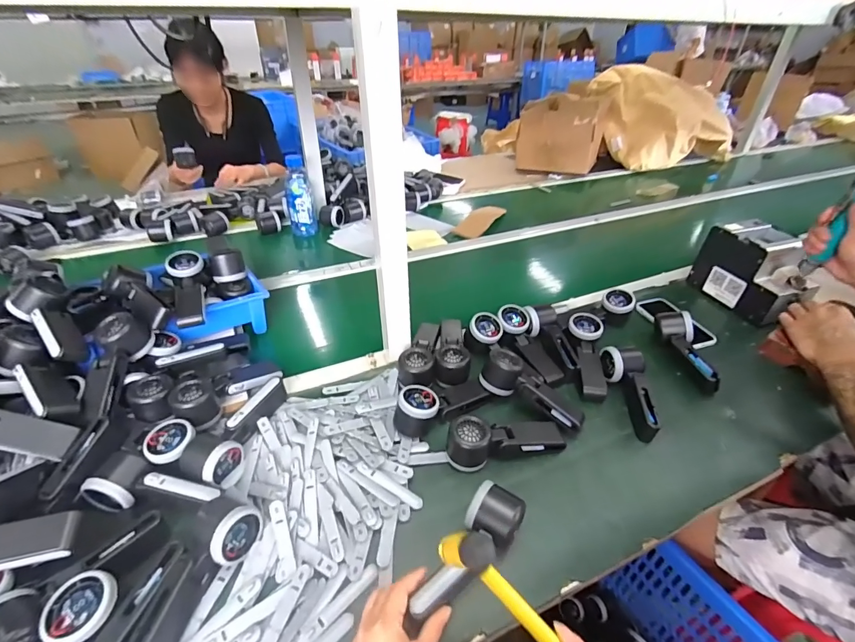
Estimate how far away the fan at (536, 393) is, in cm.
61.9
